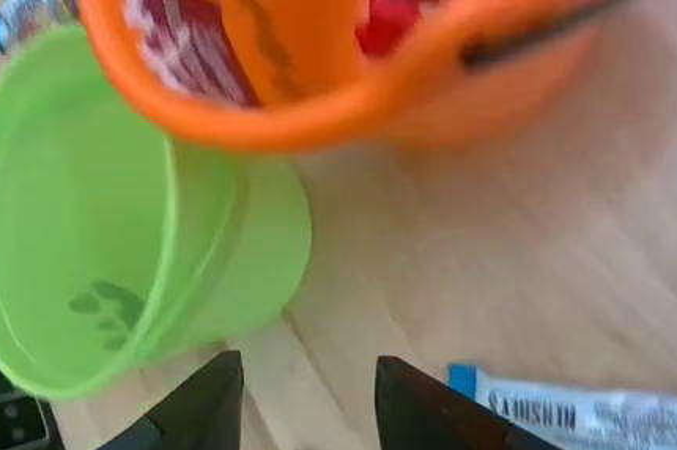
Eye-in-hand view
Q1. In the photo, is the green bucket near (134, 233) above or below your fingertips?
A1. above

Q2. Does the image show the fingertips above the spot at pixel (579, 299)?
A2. no

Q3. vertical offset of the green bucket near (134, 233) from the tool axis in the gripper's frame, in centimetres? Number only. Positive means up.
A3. -2.1

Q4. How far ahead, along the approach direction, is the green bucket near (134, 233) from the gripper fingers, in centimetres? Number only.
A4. 20.1

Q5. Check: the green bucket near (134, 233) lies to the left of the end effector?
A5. yes

